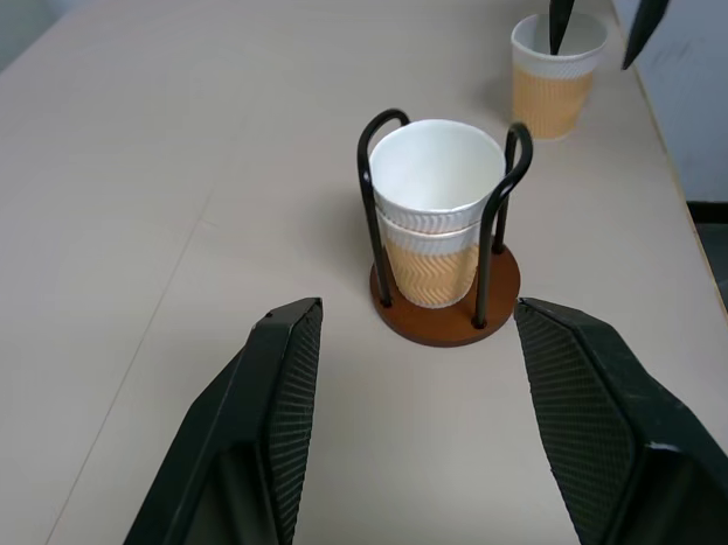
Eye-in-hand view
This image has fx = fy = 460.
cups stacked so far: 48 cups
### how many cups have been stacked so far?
48 cups have been stacked so far.

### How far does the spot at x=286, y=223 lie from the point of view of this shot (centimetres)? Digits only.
41.4

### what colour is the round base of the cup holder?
reddish brown

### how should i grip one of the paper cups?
gently, so it doesn't get crushed

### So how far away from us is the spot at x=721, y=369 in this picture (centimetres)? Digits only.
29.3

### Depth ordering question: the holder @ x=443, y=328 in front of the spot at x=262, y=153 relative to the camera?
Yep.

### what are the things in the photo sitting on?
they're on a plain, pale tabletop.

